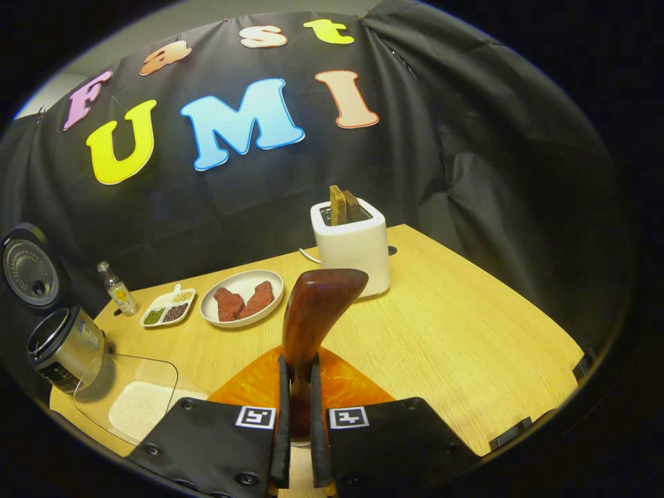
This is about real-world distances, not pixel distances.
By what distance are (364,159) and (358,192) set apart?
0.436 feet

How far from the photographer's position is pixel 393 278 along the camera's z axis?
17.48 inches

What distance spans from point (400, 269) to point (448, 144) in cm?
65.0

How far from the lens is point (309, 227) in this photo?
27.96 inches

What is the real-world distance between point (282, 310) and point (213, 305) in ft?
0.563

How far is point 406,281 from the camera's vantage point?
1.394 feet

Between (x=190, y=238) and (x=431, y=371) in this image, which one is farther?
(x=190, y=238)

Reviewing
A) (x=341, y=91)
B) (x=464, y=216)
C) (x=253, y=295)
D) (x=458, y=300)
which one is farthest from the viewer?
(x=464, y=216)

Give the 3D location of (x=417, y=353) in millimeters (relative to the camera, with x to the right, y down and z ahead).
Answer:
(124, 161, 258)

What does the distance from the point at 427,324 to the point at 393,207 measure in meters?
0.559

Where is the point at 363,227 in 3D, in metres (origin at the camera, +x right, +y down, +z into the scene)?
(0.048, -0.037, 0.332)

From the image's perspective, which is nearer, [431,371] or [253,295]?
[431,371]

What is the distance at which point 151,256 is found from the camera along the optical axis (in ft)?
1.924

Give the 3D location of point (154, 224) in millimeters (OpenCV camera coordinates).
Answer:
(-588, -100, 558)

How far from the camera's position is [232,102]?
0.499 metres

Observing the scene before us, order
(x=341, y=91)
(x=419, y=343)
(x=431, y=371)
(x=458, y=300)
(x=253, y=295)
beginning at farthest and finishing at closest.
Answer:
(x=341, y=91) → (x=253, y=295) → (x=458, y=300) → (x=419, y=343) → (x=431, y=371)

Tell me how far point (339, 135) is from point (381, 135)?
159 mm

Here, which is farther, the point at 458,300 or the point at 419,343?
the point at 458,300

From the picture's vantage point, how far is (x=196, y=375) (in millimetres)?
251

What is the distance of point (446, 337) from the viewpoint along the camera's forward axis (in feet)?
0.885

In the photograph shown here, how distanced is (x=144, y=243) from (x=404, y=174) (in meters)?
0.975

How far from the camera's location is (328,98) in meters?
0.578

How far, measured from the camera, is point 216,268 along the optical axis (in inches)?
26.61
